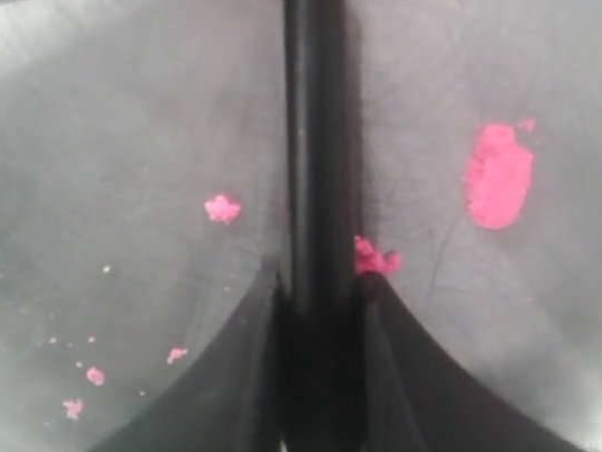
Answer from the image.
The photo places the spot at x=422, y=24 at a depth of 10.9 cm.
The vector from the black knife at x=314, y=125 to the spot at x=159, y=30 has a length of 3.8 cm.
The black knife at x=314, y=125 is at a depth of 10.6 cm.
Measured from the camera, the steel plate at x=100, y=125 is 11.7 cm away.
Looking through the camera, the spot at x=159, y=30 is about 11.2 cm away.
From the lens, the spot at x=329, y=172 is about 10.7 cm away.
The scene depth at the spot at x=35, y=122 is 11.7 cm.
